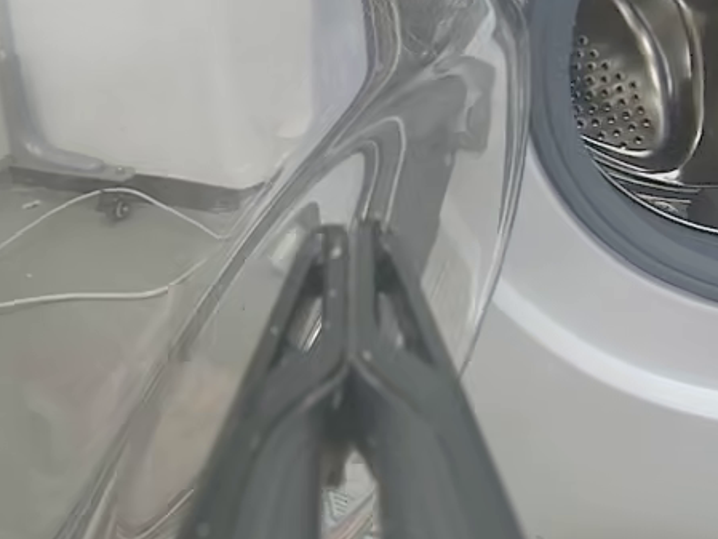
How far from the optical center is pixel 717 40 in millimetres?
789

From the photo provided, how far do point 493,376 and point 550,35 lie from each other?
0.817 feet

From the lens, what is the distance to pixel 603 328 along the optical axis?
0.56 m

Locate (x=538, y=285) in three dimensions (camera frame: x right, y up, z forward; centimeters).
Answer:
(12.5, -1.1, 55.4)

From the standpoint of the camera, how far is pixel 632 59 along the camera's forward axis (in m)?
0.82

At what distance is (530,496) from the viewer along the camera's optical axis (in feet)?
2.05

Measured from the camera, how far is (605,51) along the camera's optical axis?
0.82 metres

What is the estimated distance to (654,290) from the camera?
0.53 meters

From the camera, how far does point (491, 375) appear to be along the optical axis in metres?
0.58

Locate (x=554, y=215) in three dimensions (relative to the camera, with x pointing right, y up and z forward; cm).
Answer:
(13.1, 3.7, 52.6)

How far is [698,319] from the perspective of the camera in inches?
21.05

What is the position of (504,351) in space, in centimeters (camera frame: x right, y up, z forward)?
(10.3, -5.8, 56.7)

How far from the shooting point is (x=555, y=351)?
1.828 feet
